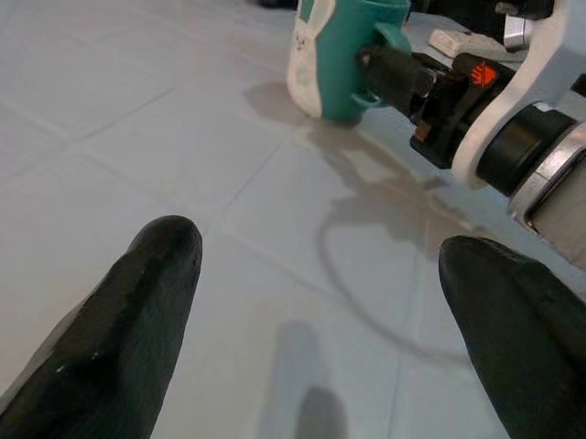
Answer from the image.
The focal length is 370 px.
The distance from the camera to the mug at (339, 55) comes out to 258 mm.
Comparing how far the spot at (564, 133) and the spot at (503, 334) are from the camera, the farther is the spot at (564, 133).
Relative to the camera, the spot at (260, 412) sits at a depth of 137 mm.
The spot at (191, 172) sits 226 mm from the camera.
